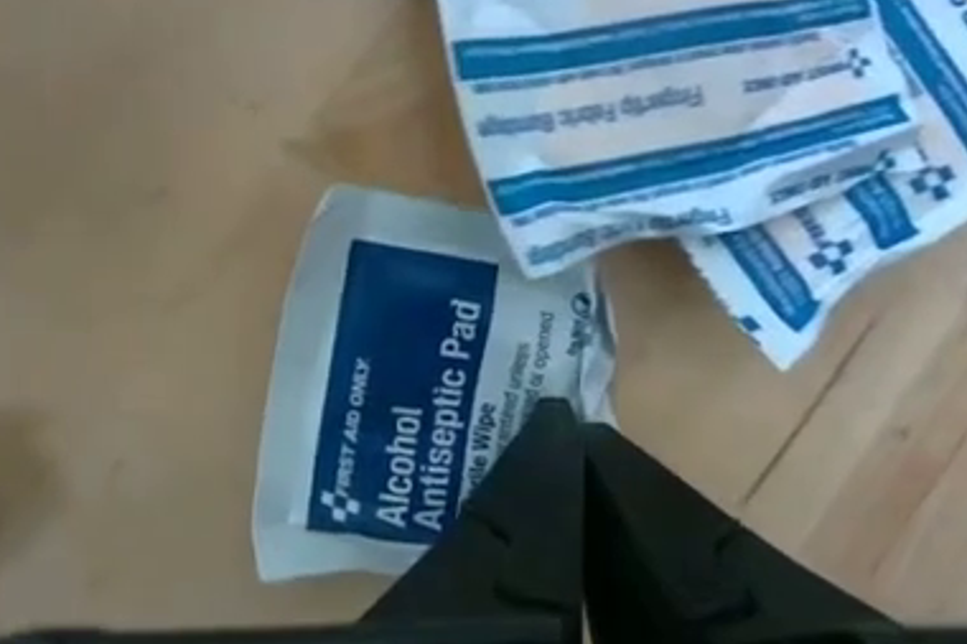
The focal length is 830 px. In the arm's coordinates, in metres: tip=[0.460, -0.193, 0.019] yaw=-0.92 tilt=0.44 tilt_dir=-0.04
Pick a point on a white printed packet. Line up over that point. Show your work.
White printed packet: pixel (428, 342)
Where the gripper would land: (581, 454)
Error right in the image ≈ -0.021 m
Error up in the image ≈ 0.015 m
Image right, in the arm's axes = (cos(yaw), sin(yaw)) = (cos(-0.92), sin(-0.92)) = (0.606, -0.796)
Image up, in the arm's axes = (-sin(yaw), cos(yaw)) = (0.796, 0.606)
Move = error right × image right + error up × image up = -0.021 × (0.606, -0.796) + 0.015 × (0.796, 0.606) = (-0.001, 0.026) m
Goal = tip + move = (0.460, -0.193) + (-0.001, 0.026) = (0.459, -0.167) m
Length of the move = √((-0.001)² + 0.026²) = 0.026 m
Lined up before moving (within 0.02 m)? 0.026 ≥ 0.02, so no
